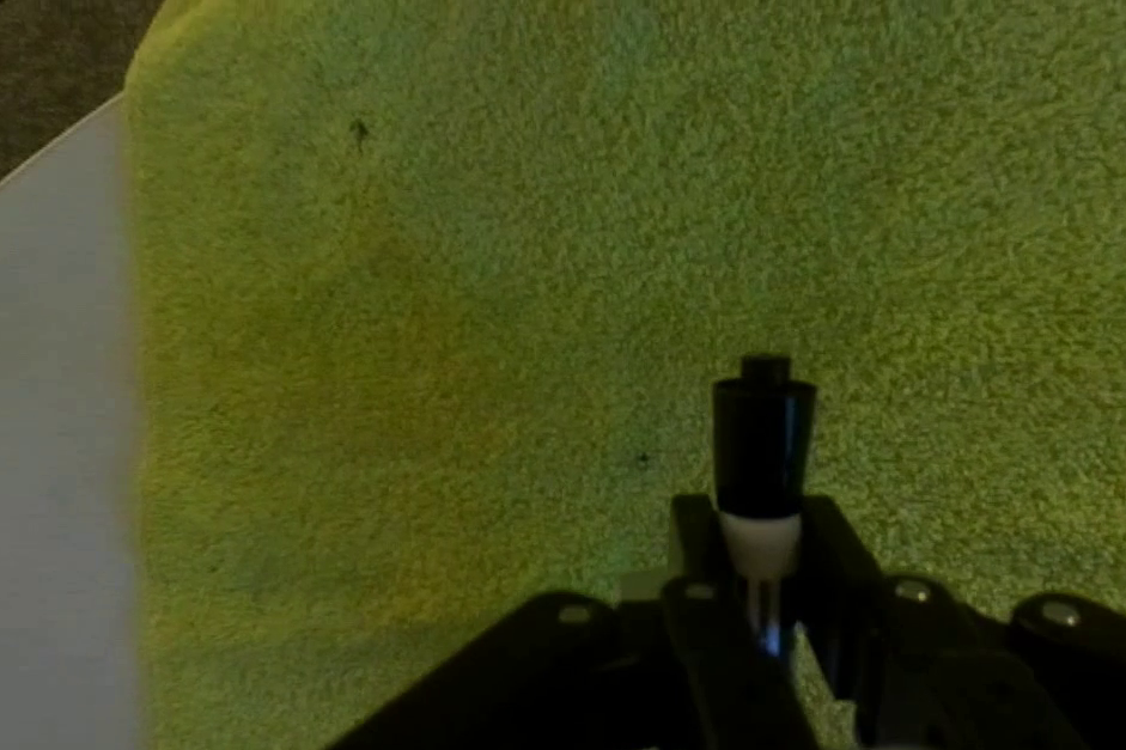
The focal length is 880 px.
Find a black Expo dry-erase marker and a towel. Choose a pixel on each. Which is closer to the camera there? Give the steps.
Black Expo dry-erase marker: at (761, 404), depth ≈ 15.1 cm
Towel: at (500, 203), depth ≈ 22.3 cm
Depths: 15.1 < 22.3
Closer to the camera: black Expo dry-erase marker
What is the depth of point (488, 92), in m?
0.221
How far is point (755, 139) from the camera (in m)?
0.202
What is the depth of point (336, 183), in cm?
23.7
